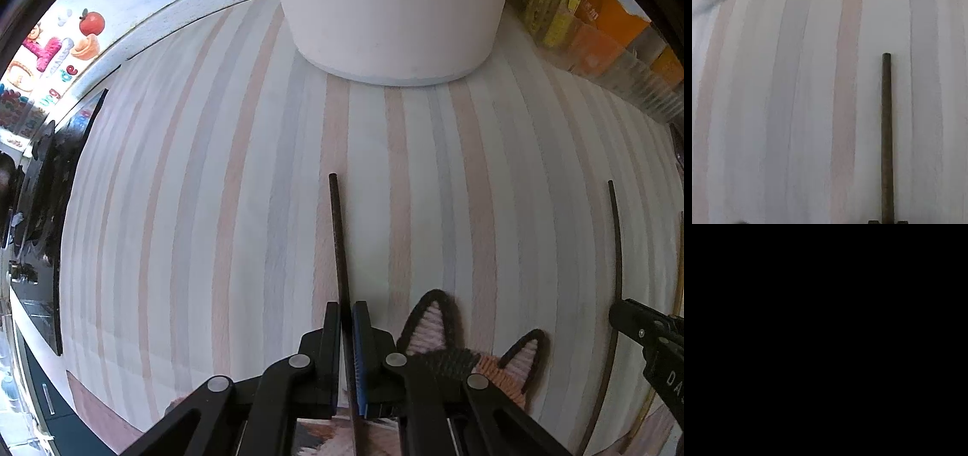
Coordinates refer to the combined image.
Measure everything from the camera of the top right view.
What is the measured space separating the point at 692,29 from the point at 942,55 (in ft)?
0.73

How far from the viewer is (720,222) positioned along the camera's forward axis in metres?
0.18

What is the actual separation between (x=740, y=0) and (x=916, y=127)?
0.19m

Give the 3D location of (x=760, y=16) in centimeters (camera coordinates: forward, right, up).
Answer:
(20.6, -6.0, 8.0)

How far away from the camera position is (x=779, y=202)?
0.564 ft

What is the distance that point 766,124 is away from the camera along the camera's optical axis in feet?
0.61

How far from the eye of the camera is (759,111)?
0.19 m

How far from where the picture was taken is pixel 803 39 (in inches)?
7.61

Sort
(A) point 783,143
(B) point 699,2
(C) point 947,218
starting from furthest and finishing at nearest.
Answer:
(B) point 699,2, (A) point 783,143, (C) point 947,218

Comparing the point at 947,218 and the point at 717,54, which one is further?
the point at 717,54

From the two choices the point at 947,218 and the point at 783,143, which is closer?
the point at 947,218

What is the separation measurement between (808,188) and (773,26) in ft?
0.41

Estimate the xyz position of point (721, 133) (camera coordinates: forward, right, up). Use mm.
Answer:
(193, -85, -13)

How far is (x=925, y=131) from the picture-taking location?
6.23 inches

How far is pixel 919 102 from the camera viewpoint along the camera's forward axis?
163 mm

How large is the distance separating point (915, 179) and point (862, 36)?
105 mm

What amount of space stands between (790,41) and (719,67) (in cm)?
6.4

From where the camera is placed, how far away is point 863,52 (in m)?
0.18

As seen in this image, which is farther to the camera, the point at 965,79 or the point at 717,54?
the point at 717,54

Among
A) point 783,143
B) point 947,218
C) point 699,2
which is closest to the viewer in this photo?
point 947,218

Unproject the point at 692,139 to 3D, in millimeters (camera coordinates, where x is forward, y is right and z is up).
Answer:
(201, -116, -16)

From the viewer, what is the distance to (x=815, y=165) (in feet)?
0.56

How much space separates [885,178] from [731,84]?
137mm
